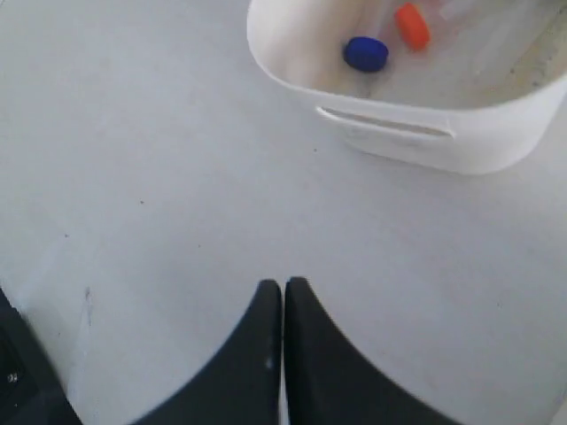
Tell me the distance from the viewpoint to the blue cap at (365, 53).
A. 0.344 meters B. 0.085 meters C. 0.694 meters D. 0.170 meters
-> A.
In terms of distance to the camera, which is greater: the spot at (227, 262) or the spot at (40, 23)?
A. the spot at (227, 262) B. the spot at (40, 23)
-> B.
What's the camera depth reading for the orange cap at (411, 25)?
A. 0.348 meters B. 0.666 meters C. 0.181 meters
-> A.
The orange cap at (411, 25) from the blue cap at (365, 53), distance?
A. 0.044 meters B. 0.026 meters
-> A.
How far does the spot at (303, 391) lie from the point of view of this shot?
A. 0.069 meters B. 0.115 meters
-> A.
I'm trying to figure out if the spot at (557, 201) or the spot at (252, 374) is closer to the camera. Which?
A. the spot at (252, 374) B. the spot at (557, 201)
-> A.
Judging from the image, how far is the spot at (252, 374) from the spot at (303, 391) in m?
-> 0.009 meters
